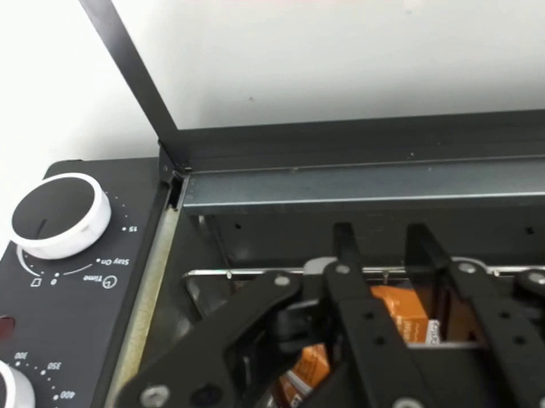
Operator: Distance from camera to pixel (49, 207): does it exceed 0.3 metres?
A) No
B) Yes
Robot: A)
Operator: Kindly provide the distance between the orange packet at pixel (406, 314) and pixel (243, 388).
A) 0.106 metres
B) 0.222 metres
Robot: A)
Operator: How far is pixel (202, 52) located from pixel (380, 358)?
A) 0.143 metres
B) 0.066 metres
Robot: A)
Operator: In terms of distance to the camera, which is greater: pixel (339, 390) or the orange packet at pixel (406, 314)?
A) pixel (339, 390)
B) the orange packet at pixel (406, 314)
Robot: B)
